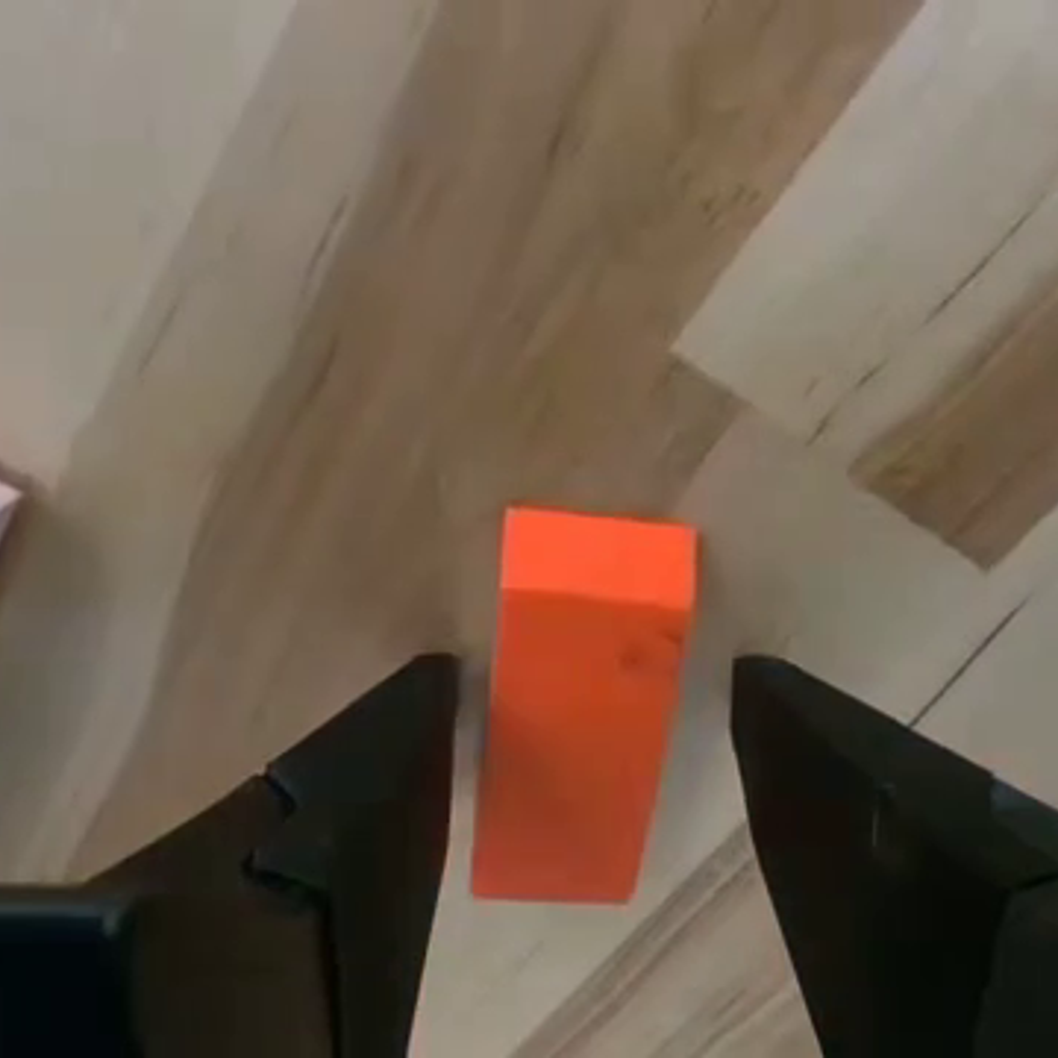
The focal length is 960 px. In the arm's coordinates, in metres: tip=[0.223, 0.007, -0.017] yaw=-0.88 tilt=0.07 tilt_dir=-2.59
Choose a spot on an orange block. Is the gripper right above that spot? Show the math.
Orange block: pixel (583, 706)
Where the gripper would land: (614, 702)
Gap right in the picture ≈ -0.004 m
Gap up in the picture ≈ 0.005 m
Picture right, in the arm's axes = (cos(yaw), sin(yaw)) = (cos(-0.88), sin(-0.88)) = (0.637, -0.771)
Picture up, in the arm's axes = (-sin(yaw), cos(yaw)) = (0.771, 0.637)
Move = gap right × picture right + gap up × picture up = -0.004 × (0.637, -0.771) + 0.005 × (0.771, 0.637) = (0.001, 0.006) m
Target = tip + move = (0.223, 0.007) + (0.001, 0.006) = (0.224, 0.013) m
Length of the move = √(0.001² + 0.006²) = 0.006 m
Lined up (within 0.02 m)? 0.006 < 0.02, so yes
